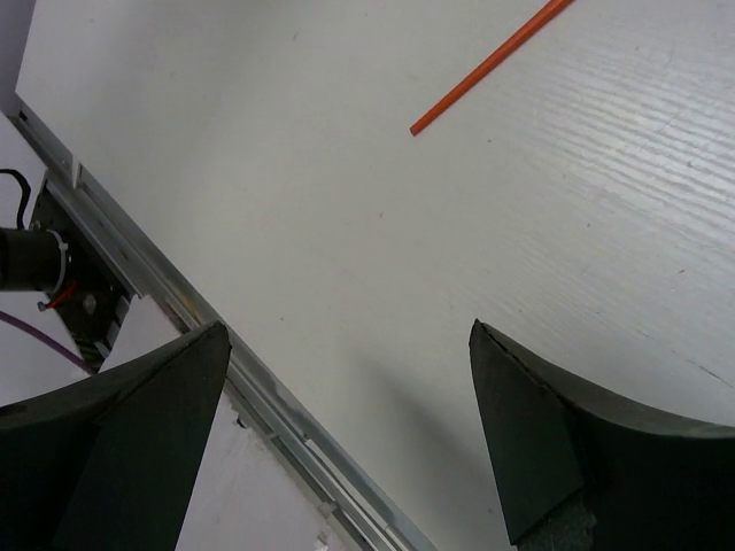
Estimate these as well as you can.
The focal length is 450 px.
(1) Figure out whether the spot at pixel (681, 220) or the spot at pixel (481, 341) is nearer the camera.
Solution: spot at pixel (481, 341)
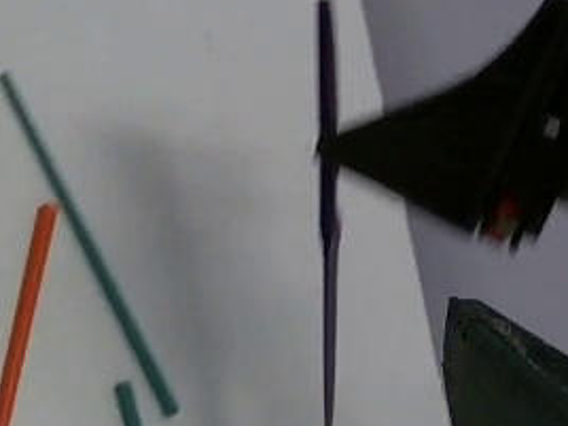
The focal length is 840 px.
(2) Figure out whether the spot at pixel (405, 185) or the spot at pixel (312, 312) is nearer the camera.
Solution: spot at pixel (405, 185)
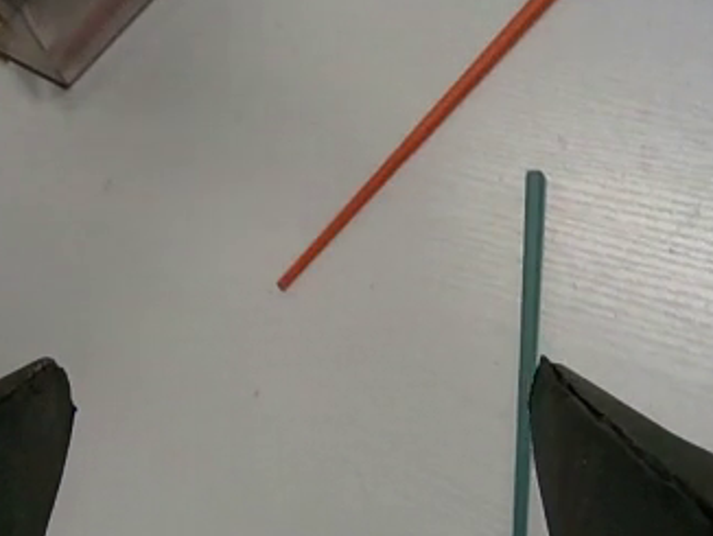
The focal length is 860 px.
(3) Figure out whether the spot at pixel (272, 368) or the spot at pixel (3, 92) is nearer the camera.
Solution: spot at pixel (272, 368)
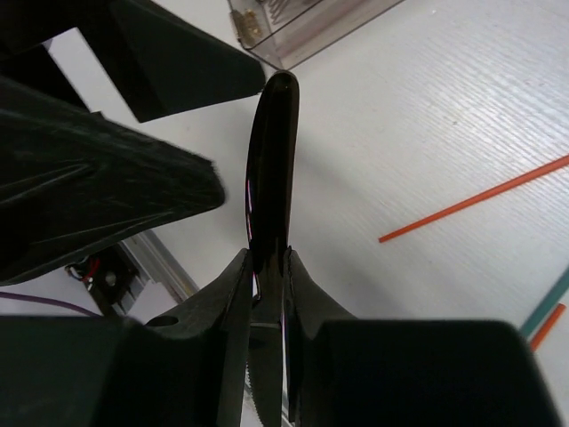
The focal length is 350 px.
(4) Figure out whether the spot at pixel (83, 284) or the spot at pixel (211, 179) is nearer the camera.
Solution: spot at pixel (211, 179)
